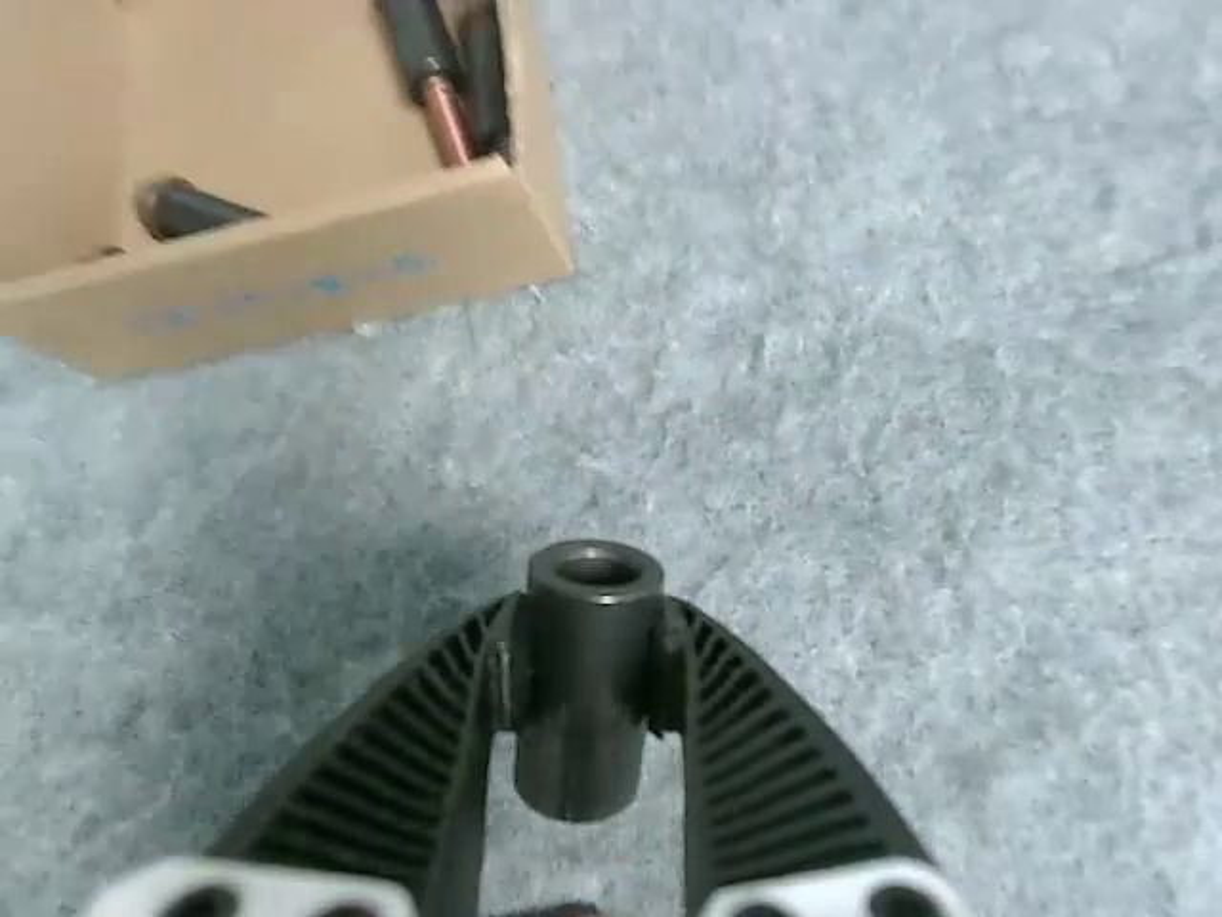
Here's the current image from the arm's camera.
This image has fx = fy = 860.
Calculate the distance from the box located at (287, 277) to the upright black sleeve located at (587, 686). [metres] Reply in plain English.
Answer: It's about 0.150m.
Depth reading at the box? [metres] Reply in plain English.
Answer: Depth: 0.220m.
